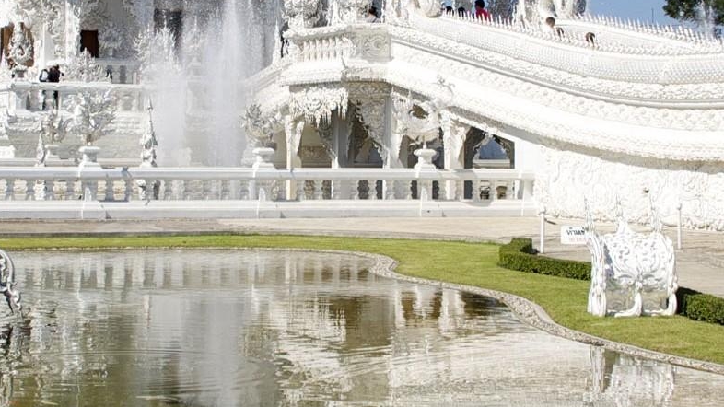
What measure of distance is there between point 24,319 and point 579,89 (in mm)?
12103

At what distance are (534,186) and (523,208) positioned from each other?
504mm

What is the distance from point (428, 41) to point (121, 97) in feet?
25.8

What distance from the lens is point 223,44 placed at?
32.5m

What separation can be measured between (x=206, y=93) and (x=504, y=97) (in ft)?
31.7

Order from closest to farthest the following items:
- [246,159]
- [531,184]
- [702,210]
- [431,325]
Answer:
[431,325] < [702,210] < [531,184] < [246,159]

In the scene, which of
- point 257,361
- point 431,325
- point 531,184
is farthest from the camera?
point 531,184

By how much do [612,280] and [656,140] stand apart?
8.71 m

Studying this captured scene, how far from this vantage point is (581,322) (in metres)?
11.5

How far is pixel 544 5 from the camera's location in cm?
2989

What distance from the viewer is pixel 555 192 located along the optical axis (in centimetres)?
2273

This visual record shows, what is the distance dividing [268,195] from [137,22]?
9.67 metres

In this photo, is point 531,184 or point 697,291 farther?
point 531,184

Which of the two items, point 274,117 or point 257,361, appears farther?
point 274,117

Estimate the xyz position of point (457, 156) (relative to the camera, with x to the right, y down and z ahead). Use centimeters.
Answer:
(154, -76, 2455)

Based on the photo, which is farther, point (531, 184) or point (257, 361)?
point (531, 184)

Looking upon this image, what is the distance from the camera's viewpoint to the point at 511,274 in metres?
14.8

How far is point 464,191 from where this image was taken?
24.2 metres

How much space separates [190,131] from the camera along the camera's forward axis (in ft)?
101

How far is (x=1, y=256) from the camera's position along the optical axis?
35.9 ft

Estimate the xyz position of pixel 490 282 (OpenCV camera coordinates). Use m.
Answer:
(1.21, 0.74, 14.33)

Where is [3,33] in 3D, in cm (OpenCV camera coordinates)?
(-878, -415, 3614)

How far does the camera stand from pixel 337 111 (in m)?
27.0
